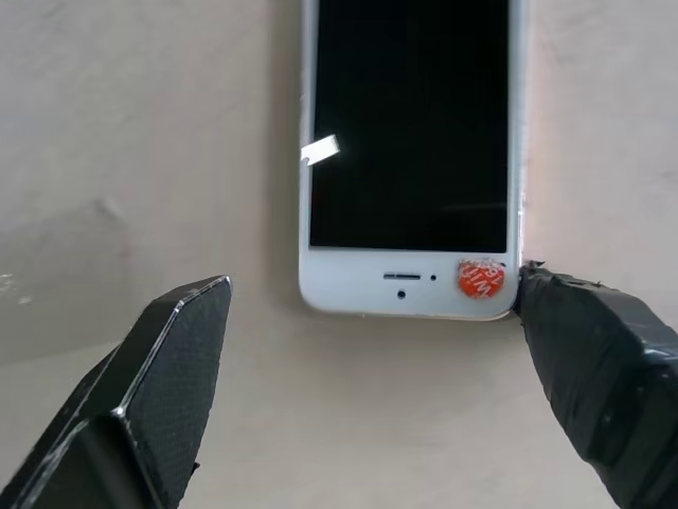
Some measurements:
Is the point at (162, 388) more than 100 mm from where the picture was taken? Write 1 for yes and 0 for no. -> 0
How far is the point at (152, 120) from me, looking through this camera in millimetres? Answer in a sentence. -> The estimated depth of the point at (152, 120) from the camera is 130 mm.
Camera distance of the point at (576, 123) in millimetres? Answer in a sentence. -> The estimated depth of the point at (576, 123) from the camera is 97 mm.
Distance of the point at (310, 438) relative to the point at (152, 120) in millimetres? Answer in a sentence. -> The estimated distance from the point at (310, 438) to the point at (152, 120) is 107 mm.
